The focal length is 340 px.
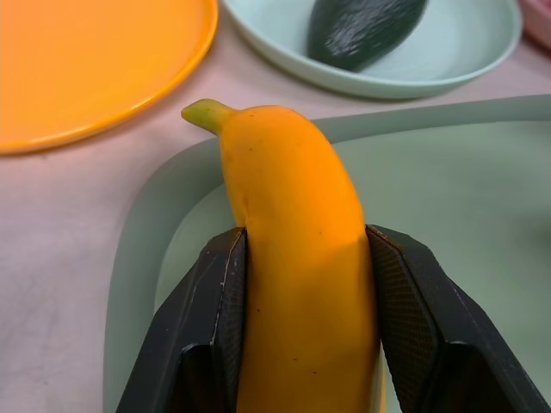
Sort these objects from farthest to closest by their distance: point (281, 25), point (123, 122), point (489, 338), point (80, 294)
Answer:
point (281, 25)
point (123, 122)
point (80, 294)
point (489, 338)

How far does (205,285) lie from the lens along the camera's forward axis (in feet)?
0.229

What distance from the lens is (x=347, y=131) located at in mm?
179

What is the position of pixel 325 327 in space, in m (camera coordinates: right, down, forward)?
(0.011, 0.028, 0.079)

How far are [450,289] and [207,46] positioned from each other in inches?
6.71

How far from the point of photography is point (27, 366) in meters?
0.113

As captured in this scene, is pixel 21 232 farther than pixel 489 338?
Yes

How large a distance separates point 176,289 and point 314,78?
5.93 inches

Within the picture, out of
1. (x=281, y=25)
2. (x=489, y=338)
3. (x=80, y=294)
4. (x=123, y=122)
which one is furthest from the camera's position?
(x=281, y=25)

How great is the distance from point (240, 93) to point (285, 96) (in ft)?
0.081

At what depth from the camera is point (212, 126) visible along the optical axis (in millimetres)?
141

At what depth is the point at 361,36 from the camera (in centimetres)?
18.1

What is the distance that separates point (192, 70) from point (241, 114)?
6.9 centimetres

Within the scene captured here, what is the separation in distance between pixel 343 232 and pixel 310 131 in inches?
1.57

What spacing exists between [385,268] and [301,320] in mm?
24

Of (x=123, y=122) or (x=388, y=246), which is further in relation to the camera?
(x=123, y=122)

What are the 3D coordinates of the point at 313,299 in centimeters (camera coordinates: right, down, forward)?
(0.9, 2.2, 8.1)

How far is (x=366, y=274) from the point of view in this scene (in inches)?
3.44

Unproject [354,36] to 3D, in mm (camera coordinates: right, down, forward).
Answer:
(42, -91, 180)

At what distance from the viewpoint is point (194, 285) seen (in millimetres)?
70

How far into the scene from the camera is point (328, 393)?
0.076m

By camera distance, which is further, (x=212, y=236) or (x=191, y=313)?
(x=212, y=236)

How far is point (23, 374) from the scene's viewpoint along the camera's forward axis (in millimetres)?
111
